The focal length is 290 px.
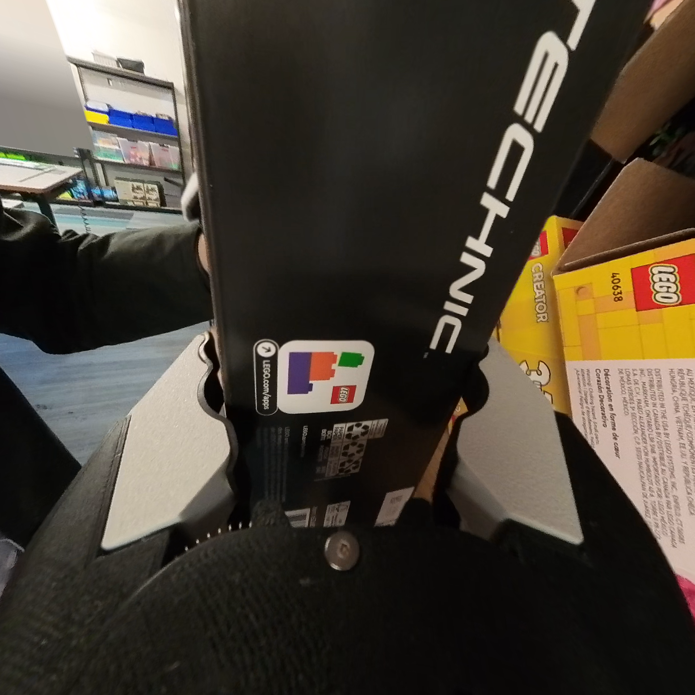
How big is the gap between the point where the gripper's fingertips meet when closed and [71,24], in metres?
6.92

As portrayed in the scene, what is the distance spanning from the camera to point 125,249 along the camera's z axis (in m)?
0.28

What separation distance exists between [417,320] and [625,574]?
6.4 cm

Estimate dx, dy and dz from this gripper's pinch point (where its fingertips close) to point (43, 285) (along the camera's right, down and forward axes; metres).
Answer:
(-0.287, -0.046, 0.124)

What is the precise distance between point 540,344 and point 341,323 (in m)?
0.16

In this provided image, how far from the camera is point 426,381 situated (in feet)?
0.32

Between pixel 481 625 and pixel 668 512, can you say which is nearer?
pixel 481 625

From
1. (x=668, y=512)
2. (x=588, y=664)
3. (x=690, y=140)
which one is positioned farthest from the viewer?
(x=690, y=140)

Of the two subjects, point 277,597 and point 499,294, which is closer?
point 277,597

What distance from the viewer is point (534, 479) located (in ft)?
0.21

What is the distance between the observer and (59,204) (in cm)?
444.7

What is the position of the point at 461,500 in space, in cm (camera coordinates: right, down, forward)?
(2.7, 3.6, 6.9)

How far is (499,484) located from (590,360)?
129 mm

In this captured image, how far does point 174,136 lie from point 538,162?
622.3 centimetres

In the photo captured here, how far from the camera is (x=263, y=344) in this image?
0.248 ft

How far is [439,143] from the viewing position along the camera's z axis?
6.0 cm

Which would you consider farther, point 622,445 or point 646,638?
point 622,445

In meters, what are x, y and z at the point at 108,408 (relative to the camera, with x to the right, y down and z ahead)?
(-1.314, 0.335, 1.600)

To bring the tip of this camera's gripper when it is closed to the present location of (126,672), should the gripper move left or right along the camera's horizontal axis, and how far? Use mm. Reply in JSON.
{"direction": "left", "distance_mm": 28}

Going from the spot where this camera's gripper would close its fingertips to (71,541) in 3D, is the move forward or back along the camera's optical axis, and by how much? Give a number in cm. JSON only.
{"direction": "back", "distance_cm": 9.8}

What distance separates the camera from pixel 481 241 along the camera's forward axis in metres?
0.07

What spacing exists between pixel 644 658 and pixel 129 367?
2.35 m

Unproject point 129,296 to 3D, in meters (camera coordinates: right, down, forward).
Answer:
(-0.219, -0.051, 0.292)

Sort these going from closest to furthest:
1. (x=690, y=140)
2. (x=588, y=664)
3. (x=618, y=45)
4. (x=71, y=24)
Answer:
(x=588, y=664), (x=618, y=45), (x=690, y=140), (x=71, y=24)

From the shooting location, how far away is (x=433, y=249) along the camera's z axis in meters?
0.07

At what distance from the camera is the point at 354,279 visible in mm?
72

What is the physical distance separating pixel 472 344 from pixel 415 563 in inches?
2.62
